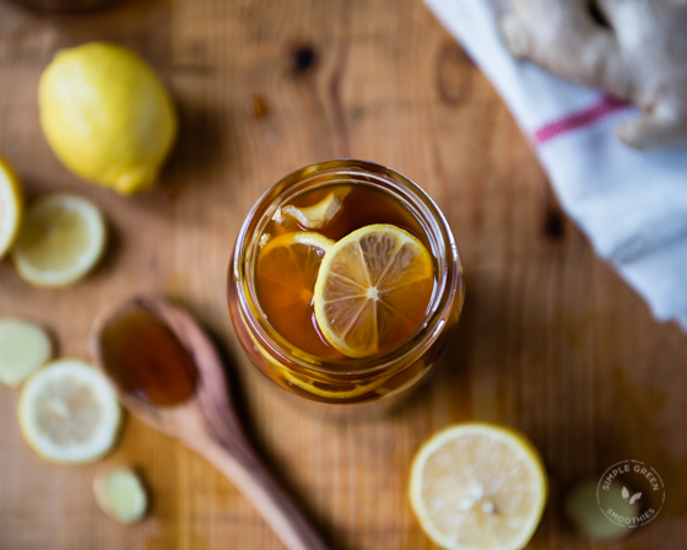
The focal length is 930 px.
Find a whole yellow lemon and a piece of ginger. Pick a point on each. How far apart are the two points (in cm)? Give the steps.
Whole yellow lemon: at (107, 116), depth ~ 42.9 cm
Piece of ginger: at (120, 494), depth ~ 45.5 cm
Difference across the image ~ 18.1 cm
Depth difference = 45.5 - 42.9 = 2.6 cm
Total distance = sqrt(difference across the image**2 + depth difference**2) = sqrt(18.1**2 + 2.6**2) = 18.3 cm
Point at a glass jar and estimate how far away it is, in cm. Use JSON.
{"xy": [349, 371], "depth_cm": 33.7}
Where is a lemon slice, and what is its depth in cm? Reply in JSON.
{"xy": [373, 290], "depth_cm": 34.6}
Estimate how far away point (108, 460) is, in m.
0.460
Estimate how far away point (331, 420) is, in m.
0.449
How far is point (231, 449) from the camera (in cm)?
44.4
